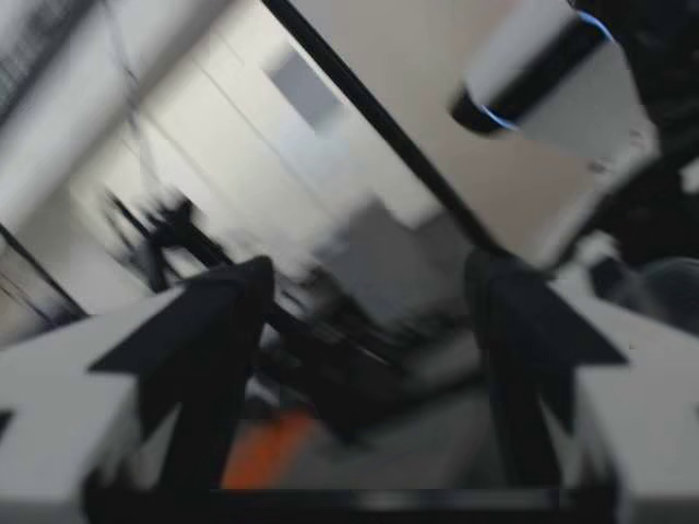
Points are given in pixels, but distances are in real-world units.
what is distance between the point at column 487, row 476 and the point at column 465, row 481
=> around 2.3 cm
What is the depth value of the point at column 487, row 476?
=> around 59.9 cm
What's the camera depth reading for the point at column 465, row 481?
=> around 61.3 cm
